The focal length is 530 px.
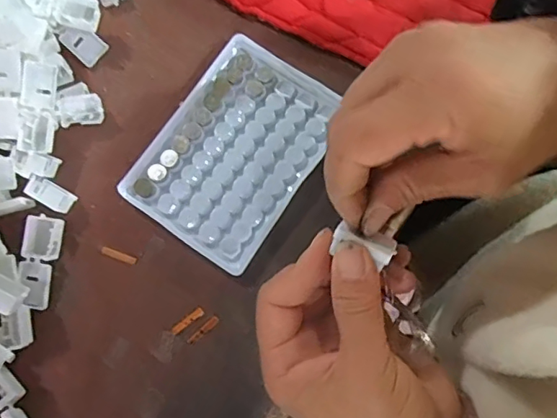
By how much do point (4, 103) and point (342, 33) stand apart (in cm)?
21.6

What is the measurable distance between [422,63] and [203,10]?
21.5 cm

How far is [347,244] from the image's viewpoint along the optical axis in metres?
0.225

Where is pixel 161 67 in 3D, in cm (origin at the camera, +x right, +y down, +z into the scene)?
(-7.8, -9.4, 35.2)

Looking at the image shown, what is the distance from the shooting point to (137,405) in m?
0.305

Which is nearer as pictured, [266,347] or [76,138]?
[266,347]

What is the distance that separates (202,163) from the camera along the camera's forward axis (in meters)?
0.335

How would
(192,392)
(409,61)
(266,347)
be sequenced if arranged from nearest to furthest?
(409,61)
(266,347)
(192,392)

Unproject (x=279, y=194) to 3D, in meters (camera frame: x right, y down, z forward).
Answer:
(0.000, -0.009, 0.329)

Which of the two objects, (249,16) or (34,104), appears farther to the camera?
(249,16)

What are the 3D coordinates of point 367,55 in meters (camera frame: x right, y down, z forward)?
(0.058, -0.101, 0.346)

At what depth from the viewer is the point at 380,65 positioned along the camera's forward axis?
209mm

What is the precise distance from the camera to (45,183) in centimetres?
32.7

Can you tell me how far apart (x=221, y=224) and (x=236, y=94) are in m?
0.086

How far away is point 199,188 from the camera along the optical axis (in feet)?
1.089

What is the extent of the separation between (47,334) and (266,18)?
0.244 meters

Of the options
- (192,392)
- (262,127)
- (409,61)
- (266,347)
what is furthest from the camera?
(262,127)

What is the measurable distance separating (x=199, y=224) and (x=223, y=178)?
0.109 feet

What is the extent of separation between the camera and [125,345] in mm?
313

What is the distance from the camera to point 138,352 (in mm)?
312

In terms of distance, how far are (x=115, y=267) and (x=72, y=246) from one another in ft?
0.101

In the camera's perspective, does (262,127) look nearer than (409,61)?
No

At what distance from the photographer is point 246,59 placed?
346mm
